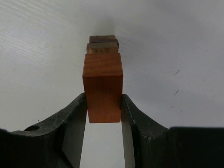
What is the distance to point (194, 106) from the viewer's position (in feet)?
0.903

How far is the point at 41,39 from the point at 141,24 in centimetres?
11.4

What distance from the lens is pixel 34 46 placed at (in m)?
0.190

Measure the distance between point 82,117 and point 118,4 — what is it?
0.404 ft

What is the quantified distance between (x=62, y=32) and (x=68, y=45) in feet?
0.055

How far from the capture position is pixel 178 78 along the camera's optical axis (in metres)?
0.239

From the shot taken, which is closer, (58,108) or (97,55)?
(97,55)

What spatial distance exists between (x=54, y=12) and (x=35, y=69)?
75 millimetres

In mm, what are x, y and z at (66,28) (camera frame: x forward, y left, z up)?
(183, 50, 62)

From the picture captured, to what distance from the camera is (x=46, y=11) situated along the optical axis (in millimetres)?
171

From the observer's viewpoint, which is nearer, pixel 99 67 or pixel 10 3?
pixel 99 67

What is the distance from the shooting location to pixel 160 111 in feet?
0.895

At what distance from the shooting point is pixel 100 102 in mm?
143

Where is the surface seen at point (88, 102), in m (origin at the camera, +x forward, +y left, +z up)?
(0.142, 0.019, -0.015)

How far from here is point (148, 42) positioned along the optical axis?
0.203 m

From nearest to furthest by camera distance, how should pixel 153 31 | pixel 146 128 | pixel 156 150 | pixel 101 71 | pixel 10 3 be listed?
pixel 156 150 → pixel 146 128 → pixel 101 71 → pixel 10 3 → pixel 153 31

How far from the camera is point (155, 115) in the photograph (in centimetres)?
27.8

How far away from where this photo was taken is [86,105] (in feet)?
0.466

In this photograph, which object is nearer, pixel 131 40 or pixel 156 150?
pixel 156 150

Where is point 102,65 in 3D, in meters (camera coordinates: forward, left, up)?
(0.131, 0.007, 0.014)

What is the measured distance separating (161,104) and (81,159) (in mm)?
184

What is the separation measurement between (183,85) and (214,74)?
47 mm

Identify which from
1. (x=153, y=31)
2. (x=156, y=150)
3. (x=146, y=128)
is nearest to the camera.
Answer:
(x=156, y=150)
